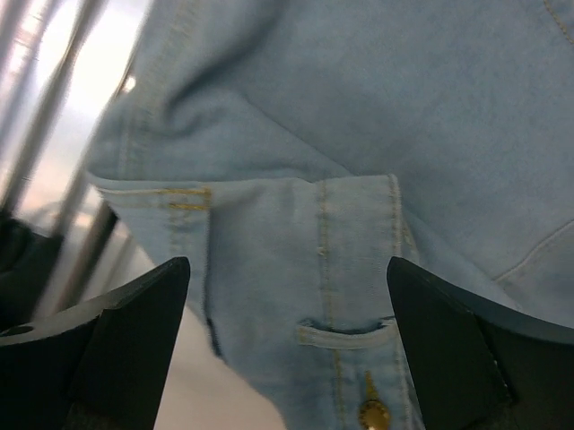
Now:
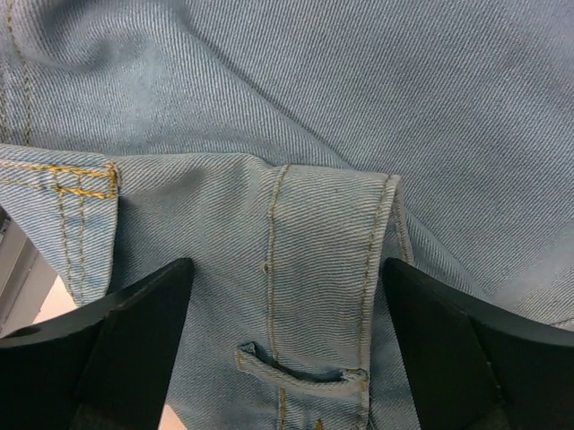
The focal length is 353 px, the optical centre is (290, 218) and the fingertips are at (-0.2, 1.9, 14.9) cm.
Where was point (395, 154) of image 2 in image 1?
[384, 165]
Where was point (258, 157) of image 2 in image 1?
[299, 178]
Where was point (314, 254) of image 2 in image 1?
[351, 238]
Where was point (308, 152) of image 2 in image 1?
[331, 171]
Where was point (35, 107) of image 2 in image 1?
[148, 161]
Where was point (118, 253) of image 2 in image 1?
[212, 250]
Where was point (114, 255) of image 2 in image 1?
[209, 252]
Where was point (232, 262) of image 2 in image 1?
[293, 251]
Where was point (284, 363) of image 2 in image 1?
[337, 325]
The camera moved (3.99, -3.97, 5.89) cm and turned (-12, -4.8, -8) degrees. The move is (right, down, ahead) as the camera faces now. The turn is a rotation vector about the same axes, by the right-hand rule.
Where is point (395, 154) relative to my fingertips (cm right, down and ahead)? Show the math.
In image 1: (384, 165)
Lens distortion: small
Without the rotation = (384, 165) rotated by (12, 4.8, 8) degrees = (435, 101)
Parallax in y = 101 - 154 = -53 px
Pixels from centre = 101 - 218 = -117 px
Depth = (focal length * move down - pixels from centre * move ahead) / parallax = (353 * (-3.97) - (-117) * 5.89) / (-53) = (-1401.41 - (-689.13)) / (-53) = -712.28 / (-53) = 13.4 cm
Right of the camera = (x - centre x) * depth / focal length = (395 - 290) * 13.4 / 353 = 4.0 cm
Down from the camera = (y - centre y) * depth / focal length = (154 - 218) * 13.4 / 353 = -2.4 cm
Offset = (right, down, depth) - fingertips = (4.0, -2.4, 13.4) - (-0.2, 1.9, 14.9) = (4.2, -4.3, -1.5) cm
Between the fingers? no
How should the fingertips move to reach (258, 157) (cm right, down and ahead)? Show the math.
In image 1: (299, 178)
Lens distortion: small
Without the rotation = (299, 178) rotated by (12, 4.8, 8) degrees = (341, 104)
Parallax in x = 341 - 258 = 83 px
Pixels from centre = 341 - 290 = 51 px
Depth = (focal length * move right - pixels from centre * move ahead) / parallax = (353 * 3.99 - 51 * 5.89) / 83 = (1408.47 - 300.39) / 83 = 1108.08 / 83 = 13.4 cm
Right of the camera = (x - centre x) * depth / focal length = (258 - 290) * 13.4 / 353 = -1.2 cm
Down from the camera = (y - centre y) * depth / focal length = (157 - 218) * 13.4 / 353 = -2.3 cm
Offset = (right, down, depth) - fingertips = (-1.2, -2.3, 13.4) - (-0.2, 1.9, 14.9) = (-1.0, -4.2, -1.5) cm
Between the fingers? no
